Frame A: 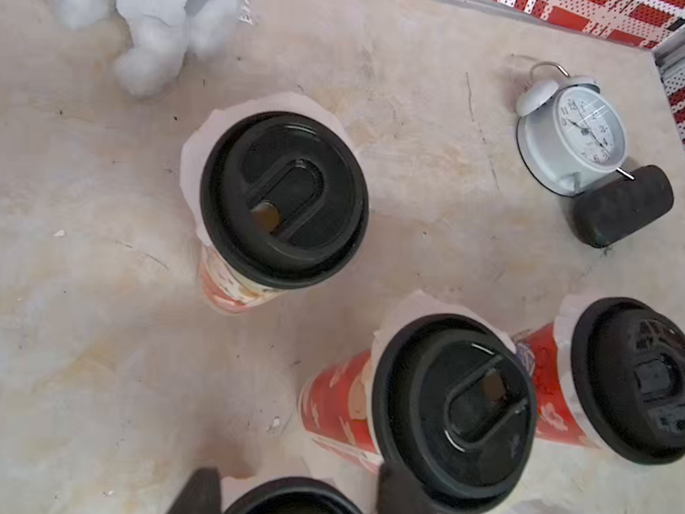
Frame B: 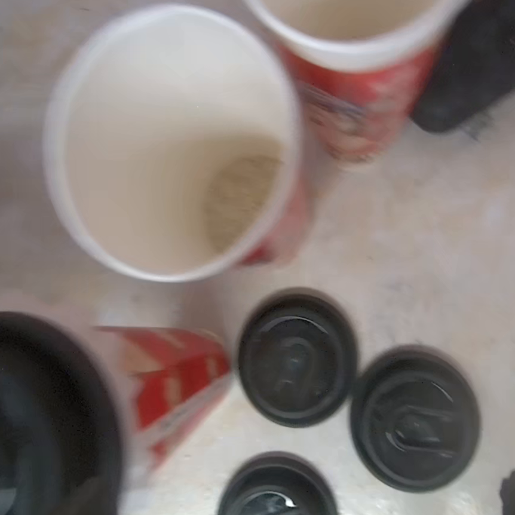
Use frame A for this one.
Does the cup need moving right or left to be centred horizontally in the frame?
left

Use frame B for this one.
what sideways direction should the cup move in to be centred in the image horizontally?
right

